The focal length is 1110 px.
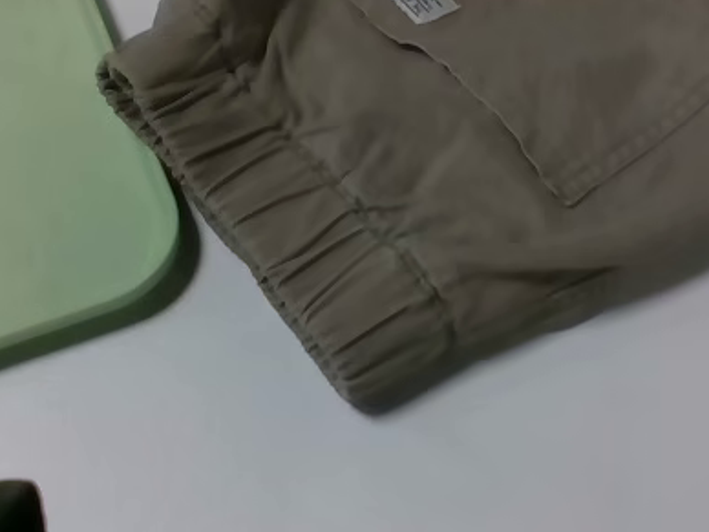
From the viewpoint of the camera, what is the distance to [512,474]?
0.36m

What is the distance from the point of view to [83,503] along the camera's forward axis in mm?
359

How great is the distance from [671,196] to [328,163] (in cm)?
12.4

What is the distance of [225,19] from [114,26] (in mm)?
76

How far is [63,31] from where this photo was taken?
1.513 feet

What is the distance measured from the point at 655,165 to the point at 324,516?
0.17 m

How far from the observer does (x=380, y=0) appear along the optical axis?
1.471 ft

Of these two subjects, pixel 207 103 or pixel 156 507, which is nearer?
pixel 156 507

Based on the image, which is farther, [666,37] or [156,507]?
[666,37]

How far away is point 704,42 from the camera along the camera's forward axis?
0.44 meters

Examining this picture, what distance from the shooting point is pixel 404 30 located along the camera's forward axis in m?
0.44

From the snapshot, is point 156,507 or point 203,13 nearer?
point 156,507

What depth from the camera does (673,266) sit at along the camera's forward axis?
1.326ft

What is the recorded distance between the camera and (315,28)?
17.48 inches

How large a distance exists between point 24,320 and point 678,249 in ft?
0.76

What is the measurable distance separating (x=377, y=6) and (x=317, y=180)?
3.56 inches

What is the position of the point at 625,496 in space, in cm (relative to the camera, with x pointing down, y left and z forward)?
(7.5, -8.8, 36.0)

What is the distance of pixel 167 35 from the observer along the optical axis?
1.330ft

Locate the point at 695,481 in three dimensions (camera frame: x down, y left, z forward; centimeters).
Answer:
(7.0, -11.1, 36.3)

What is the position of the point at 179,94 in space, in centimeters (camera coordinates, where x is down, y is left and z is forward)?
(-6.1, 6.2, 39.7)

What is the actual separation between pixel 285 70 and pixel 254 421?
13.9 centimetres
